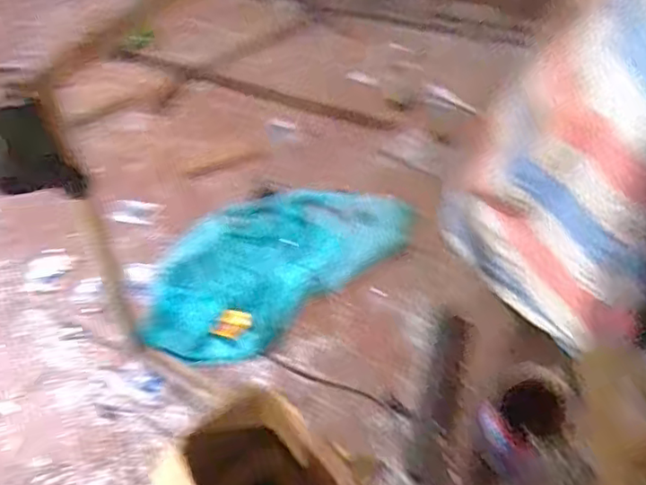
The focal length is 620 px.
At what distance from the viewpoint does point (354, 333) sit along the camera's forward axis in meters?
1.721

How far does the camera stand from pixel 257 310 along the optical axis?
66.75 inches

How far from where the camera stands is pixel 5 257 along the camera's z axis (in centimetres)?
177.7

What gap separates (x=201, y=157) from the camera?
2145mm

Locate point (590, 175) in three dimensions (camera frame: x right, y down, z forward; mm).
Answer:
(534, -133, 1293)

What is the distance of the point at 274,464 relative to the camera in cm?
129.8

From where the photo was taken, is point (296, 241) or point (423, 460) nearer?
point (423, 460)

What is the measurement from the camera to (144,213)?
1941 mm

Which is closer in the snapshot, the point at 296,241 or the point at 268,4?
the point at 296,241

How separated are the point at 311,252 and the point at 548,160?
2.379ft

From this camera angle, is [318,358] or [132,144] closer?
[318,358]

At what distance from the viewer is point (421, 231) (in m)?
1.774

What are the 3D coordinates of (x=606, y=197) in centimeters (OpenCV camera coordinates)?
(56.1, -8.8, 128.1)

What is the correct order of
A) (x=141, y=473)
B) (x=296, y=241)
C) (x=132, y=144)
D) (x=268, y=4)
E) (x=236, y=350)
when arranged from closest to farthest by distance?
(x=141, y=473) < (x=236, y=350) < (x=296, y=241) < (x=132, y=144) < (x=268, y=4)

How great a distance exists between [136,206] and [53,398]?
0.681m

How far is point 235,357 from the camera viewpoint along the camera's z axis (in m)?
1.608

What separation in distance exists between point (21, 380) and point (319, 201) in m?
0.988

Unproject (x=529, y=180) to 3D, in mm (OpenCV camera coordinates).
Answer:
(463, -139, 1440)

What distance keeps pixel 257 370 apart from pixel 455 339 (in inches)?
21.43

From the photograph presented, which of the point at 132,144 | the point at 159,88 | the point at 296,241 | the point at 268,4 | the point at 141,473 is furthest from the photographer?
the point at 268,4

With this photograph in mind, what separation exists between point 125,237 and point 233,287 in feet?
1.330

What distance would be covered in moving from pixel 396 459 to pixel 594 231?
2.182 feet

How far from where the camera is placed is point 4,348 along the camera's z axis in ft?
5.217
